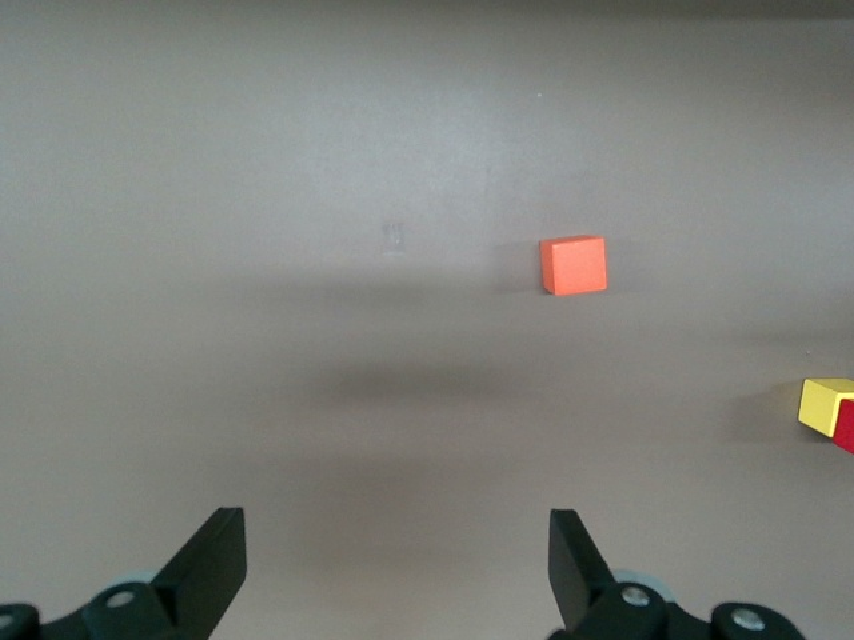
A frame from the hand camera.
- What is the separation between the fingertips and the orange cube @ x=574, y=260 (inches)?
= 14.8
